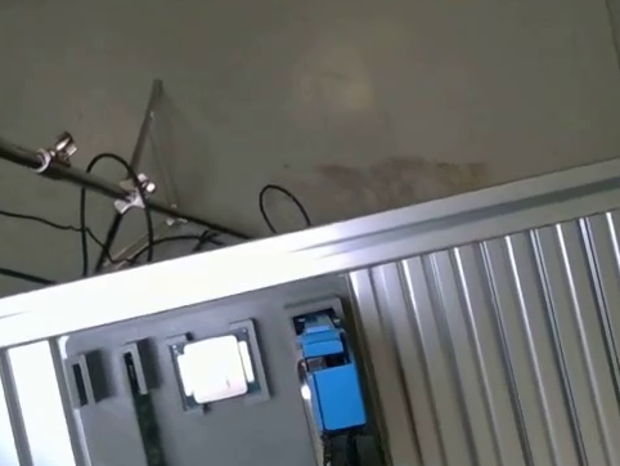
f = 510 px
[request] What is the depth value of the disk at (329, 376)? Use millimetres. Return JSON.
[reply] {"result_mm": 209}
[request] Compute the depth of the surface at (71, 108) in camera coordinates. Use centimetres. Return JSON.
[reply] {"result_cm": 123.5}
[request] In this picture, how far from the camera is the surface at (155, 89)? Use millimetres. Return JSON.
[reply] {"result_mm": 1214}
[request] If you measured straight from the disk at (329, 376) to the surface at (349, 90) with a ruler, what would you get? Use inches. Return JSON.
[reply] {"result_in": 44.0}
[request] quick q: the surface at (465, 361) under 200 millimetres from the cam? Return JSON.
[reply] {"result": false}
